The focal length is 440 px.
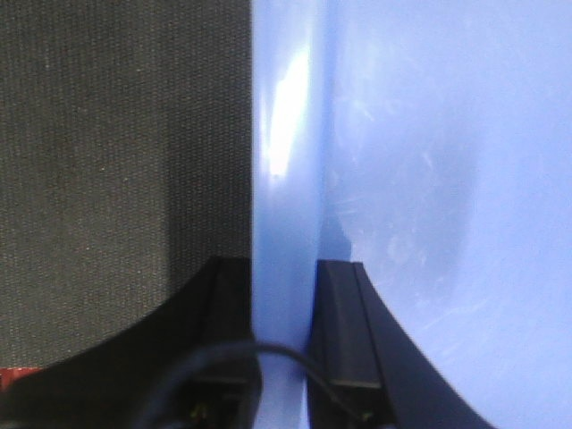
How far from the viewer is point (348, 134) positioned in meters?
0.134

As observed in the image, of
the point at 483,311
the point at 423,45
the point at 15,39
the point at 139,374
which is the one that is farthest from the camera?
the point at 15,39

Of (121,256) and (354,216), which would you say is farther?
(121,256)

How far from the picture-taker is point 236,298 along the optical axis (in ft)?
0.293

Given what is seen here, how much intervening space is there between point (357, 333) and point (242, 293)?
25mm

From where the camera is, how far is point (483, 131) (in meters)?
0.137

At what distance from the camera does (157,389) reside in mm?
61

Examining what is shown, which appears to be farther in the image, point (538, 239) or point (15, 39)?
point (15, 39)

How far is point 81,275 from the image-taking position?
195 millimetres

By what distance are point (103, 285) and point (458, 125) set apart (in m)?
0.158

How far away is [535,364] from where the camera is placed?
150 mm

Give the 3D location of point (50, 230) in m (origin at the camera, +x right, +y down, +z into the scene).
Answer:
(-0.097, 0.015, 0.191)

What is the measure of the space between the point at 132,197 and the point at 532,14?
15.7 centimetres

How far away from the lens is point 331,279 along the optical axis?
0.100 m

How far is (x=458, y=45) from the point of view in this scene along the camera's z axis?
0.129 meters

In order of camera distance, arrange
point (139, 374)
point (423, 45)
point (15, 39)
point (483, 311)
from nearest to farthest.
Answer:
point (139, 374)
point (423, 45)
point (483, 311)
point (15, 39)

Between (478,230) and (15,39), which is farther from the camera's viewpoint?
(15,39)

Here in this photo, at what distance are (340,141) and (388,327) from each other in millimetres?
64

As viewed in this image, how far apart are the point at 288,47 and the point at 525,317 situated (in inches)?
4.92

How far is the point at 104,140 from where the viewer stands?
0.185m

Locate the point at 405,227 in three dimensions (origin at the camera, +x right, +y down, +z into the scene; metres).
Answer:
(0.042, 0.011, 0.143)

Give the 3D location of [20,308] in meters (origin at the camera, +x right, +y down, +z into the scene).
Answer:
(-0.112, 0.050, 0.195)

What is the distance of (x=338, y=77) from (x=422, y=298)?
0.254ft
